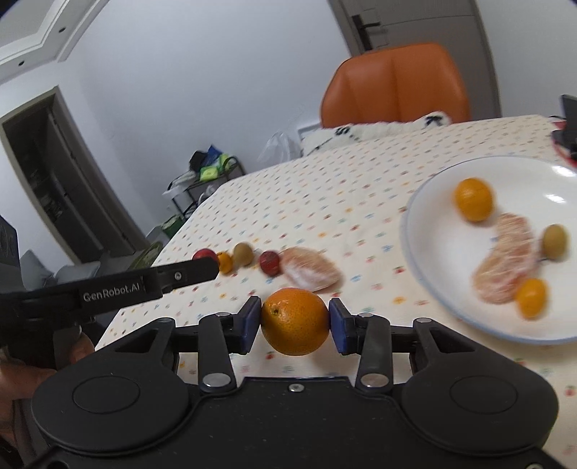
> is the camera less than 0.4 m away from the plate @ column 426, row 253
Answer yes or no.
Yes.
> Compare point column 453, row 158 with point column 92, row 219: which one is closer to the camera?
Should be point column 453, row 158.
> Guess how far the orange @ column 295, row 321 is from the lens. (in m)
Its depth is about 0.12 m.
